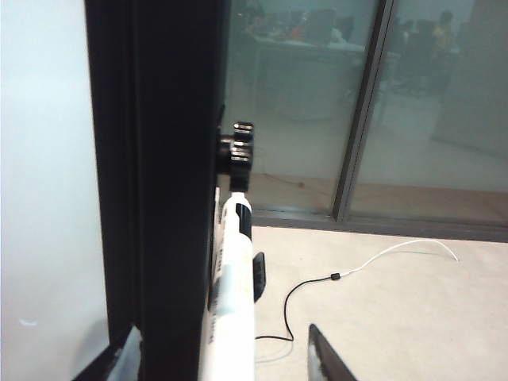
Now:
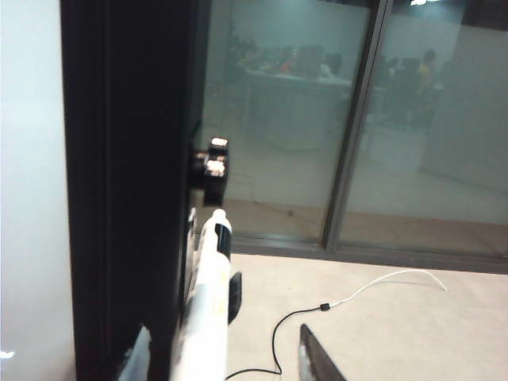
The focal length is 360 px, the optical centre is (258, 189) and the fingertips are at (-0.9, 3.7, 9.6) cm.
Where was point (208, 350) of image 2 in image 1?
[238, 330]
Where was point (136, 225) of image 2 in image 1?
[167, 213]
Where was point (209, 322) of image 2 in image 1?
[237, 302]
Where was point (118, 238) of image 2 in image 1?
[150, 225]
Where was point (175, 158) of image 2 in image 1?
[204, 148]
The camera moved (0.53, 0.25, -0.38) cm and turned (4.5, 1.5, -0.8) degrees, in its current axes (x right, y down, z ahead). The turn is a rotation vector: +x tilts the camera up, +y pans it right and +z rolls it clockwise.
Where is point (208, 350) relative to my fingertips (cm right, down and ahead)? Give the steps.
Same point in image 1: (238, 330)
Lens distortion: small
With the camera's turn undone = (238, 330) rotated by (-4.5, -1.5, 0.8) degrees = (225, 364)
Disparity in x = 225 - 208 = 17 px
Pixels from centre = 225 - 258 = -33 px
Depth = (focal length · move right - pixels from centre · move ahead) / disparity = (360 · 0.53 - (-33) · (-0.38)) / 17 = (190.8 - 12.54) / 17 = 178.26 / 17 = 10.5 cm
Right of the camera = (x - centre x) · depth / focal length = (208 - 258) · 10.5 / 360 = -1.5 cm
Down from the camera = (y - centre y) · depth / focal length = (350 - 189) · 10.5 / 360 = 4.7 cm
From the fingertips = (right, down, depth) - fingertips = (-1.5, 4.7, 10.5) - (-0.9, 3.7, 9.6) = (-0.6, 1.0, 0.9) cm
Would closing now pinch that exact spot? maybe
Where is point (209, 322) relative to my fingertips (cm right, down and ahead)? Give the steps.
Same point in image 1: (237, 302)
Lens distortion: small
With the camera's turn undone = (237, 302) rotated by (-4.5, -1.5, 0.8) degrees = (225, 334)
Disparity in x = 225 - 209 = 16 px
Pixels from centre = 225 - 258 = -33 px
Depth = (focal length · move right - pixels from centre · move ahead) / disparity = (360 · 0.53 - (-33) · (-0.38)) / 16 = (190.8 - 12.54) / 16 = 178.26 / 16 = 11.1 cm
Right of the camera = (x - centre x) · depth / focal length = (209 - 258) · 11.1 / 360 = -1.5 cm
Down from the camera = (y - centre y) · depth / focal length = (322 - 189) · 11.1 / 360 = 4.1 cm
From the fingertips = (right, down, depth) - fingertips = (-1.5, 4.1, 11.1) - (-0.9, 3.7, 9.6) = (-0.6, 0.4, 1.5) cm
Would closing now pinch that exact spot? maybe
